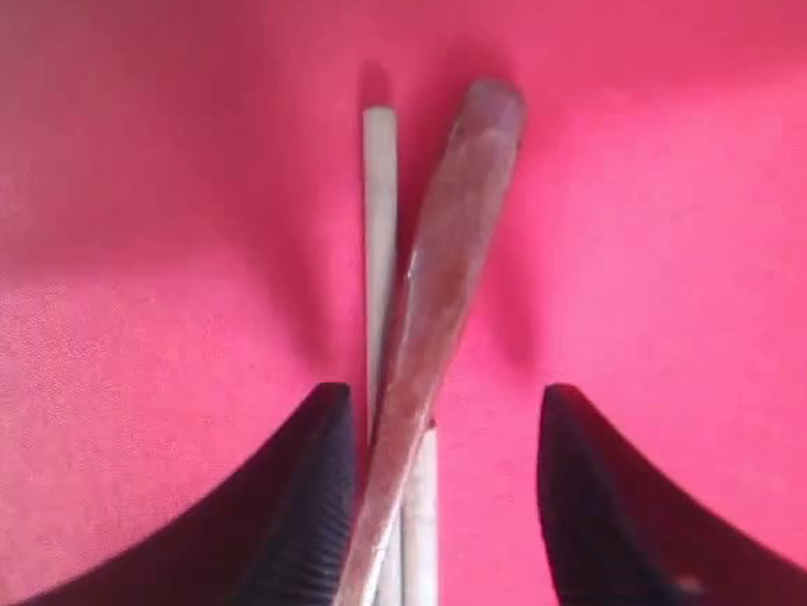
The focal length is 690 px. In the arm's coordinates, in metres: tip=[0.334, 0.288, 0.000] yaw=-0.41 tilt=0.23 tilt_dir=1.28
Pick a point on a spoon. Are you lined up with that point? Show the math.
Spoon: pixel (426, 341)
Going straight down, the gripper lands at: (441, 408)
Error right in the image ≈ -0.002 m
Error up in the image ≈ 0.013 m
Image right, in the arm's axes = (cos(yaw), sin(yaw)) = (cos(-0.41), sin(-0.41)) = (0.917, -0.399)
Image up, in the arm's axes = (-sin(yaw), cos(yaw)) = (0.399, 0.917)
Move = error right × image right + error up × image up = -0.002 × (0.917, -0.399) + 0.013 × (0.399, 0.917) = (0.003, 0.013) m
New position = tip + move = (0.334, 0.288) + (0.003, 0.013) = (0.337, 0.301) m
Length of the move = √(0.003² + 0.013²) = 0.013 m
Lined up (within 0.02 m)? 0.013 < 0.02, so yes
